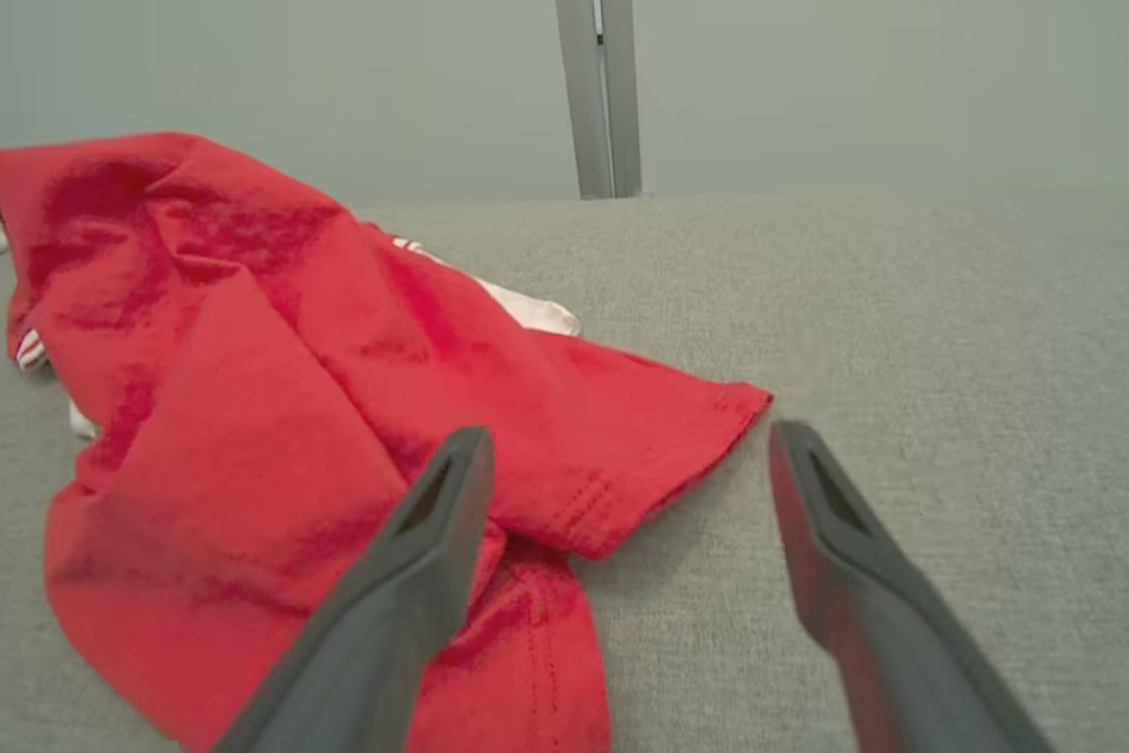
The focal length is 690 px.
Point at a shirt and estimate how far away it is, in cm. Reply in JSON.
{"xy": [268, 420], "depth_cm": 19.7}
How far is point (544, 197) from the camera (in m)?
0.789
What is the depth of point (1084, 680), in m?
0.168
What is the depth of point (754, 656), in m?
0.181
